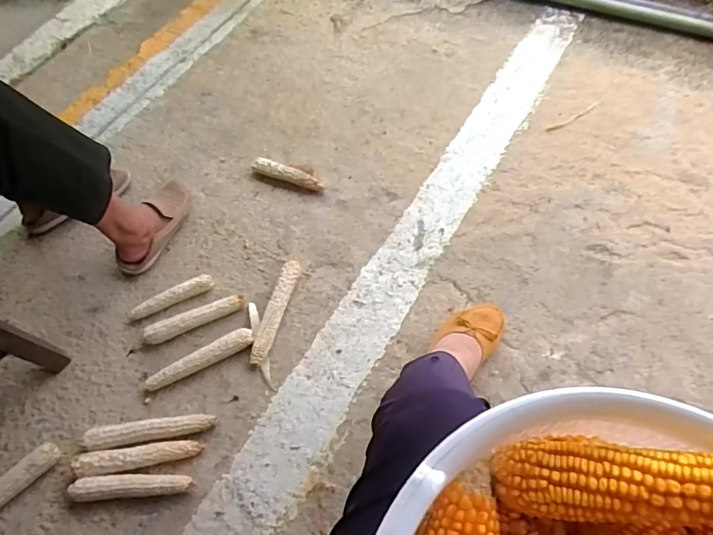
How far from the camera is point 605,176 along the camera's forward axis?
1.01 metres

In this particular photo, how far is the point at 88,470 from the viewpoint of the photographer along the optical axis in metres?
0.72

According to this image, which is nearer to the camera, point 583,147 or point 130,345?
point 130,345

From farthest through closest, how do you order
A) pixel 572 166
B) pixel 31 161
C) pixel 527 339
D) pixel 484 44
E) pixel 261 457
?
pixel 484 44
pixel 572 166
pixel 527 339
pixel 261 457
pixel 31 161

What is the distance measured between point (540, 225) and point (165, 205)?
0.77m

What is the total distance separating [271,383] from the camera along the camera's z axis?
2.675 feet

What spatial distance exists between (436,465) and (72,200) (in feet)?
2.26

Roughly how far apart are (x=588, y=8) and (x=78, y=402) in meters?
1.50

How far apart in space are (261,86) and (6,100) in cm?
67.8

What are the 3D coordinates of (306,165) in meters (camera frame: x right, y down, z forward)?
(-0.110, -0.221, 1.043)

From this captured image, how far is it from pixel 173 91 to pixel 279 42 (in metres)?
0.31

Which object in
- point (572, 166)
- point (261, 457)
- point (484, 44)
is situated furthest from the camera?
point (484, 44)

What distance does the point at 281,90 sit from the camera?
1.19 meters

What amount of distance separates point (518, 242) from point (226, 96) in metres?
0.77

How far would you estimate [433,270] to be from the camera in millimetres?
919

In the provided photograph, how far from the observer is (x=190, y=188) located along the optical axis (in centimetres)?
104.0

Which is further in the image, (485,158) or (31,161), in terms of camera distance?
(485,158)

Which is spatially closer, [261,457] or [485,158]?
[261,457]

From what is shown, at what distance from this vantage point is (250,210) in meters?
1.01

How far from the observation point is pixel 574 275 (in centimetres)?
88.9

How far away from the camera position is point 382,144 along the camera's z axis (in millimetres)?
1077

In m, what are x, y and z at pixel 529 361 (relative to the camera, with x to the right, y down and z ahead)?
(0.293, 0.159, 0.814)

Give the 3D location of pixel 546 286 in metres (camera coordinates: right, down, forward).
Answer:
(0.350, 0.035, 0.886)
